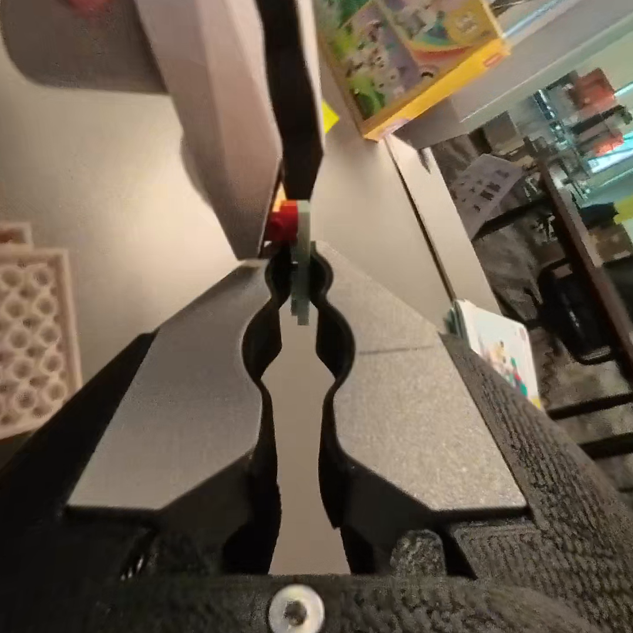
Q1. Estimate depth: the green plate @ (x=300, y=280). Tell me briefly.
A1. 12.7 centimeters.

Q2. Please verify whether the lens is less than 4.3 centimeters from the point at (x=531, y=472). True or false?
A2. false

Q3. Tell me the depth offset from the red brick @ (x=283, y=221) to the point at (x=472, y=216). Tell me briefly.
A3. Looks like 224.5 centimeters.

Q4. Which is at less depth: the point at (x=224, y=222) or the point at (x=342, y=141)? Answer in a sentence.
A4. Pretty sure it's the point at (x=224, y=222).

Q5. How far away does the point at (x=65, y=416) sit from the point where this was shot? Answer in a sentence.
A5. It's about 7.8 centimeters away.

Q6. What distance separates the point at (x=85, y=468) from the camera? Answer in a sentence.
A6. It's roughly 7.0 centimeters from the lens.

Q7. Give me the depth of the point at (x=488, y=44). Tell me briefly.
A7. 38.6 centimeters, roughly.

